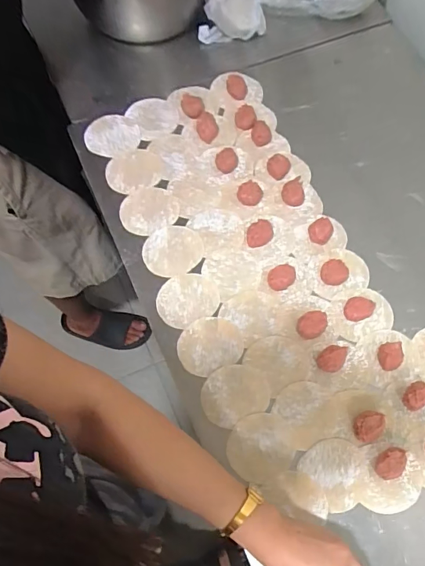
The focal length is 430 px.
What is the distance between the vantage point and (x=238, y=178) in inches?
27.35

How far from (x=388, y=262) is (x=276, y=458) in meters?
0.32

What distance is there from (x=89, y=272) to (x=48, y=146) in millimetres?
368

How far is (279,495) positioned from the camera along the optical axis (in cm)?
46.8

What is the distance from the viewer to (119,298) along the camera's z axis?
1.54m

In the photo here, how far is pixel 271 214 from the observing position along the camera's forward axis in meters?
0.66

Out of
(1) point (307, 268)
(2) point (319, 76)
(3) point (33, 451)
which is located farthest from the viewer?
(2) point (319, 76)

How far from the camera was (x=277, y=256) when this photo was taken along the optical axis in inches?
24.84

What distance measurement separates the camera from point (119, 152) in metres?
0.74

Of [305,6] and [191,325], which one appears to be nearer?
[191,325]

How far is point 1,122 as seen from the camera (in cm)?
81.2

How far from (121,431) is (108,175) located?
468 millimetres

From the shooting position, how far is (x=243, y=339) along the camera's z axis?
56.6 cm

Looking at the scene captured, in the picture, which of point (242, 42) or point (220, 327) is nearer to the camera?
point (220, 327)

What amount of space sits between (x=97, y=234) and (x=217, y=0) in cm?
53.1

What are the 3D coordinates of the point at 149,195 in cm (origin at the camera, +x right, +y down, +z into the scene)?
(-8.7, -11.9, 69.3)

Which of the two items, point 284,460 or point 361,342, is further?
point 361,342

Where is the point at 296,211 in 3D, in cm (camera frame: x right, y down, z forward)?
(12.9, -9.7, 66.4)

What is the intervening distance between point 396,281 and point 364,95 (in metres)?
0.34

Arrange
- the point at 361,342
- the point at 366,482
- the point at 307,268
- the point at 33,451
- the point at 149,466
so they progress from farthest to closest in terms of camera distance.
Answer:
the point at 307,268, the point at 361,342, the point at 366,482, the point at 149,466, the point at 33,451

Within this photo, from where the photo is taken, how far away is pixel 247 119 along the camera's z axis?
2.394ft

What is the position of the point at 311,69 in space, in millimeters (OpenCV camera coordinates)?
(175, -348, 802)

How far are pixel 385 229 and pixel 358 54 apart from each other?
0.34 meters
